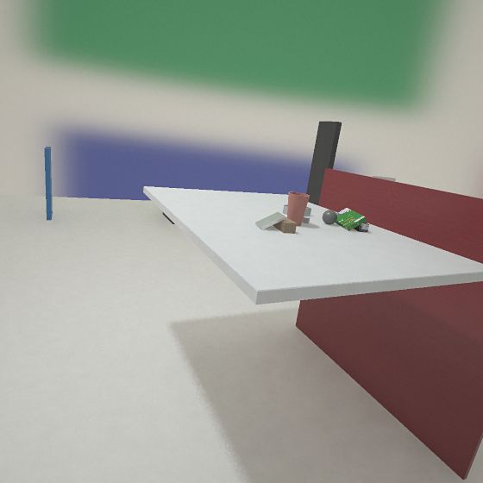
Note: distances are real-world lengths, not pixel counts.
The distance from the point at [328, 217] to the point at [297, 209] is 16 centimetres.
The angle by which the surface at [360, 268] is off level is 0°.
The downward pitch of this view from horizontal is 16°.
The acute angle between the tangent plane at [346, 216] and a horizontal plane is 37°.
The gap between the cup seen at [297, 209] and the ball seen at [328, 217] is 10 centimetres.
